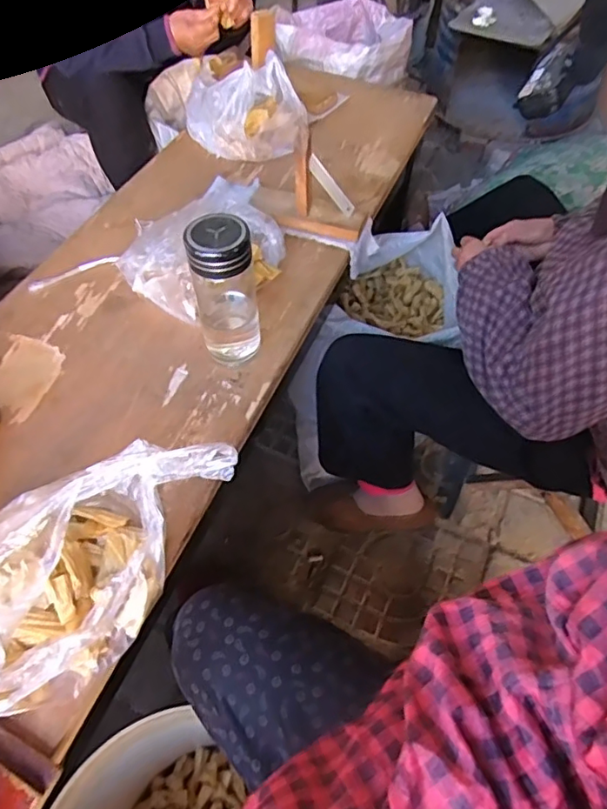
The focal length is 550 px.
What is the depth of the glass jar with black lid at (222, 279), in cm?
61.9
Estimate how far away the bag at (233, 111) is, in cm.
92.1
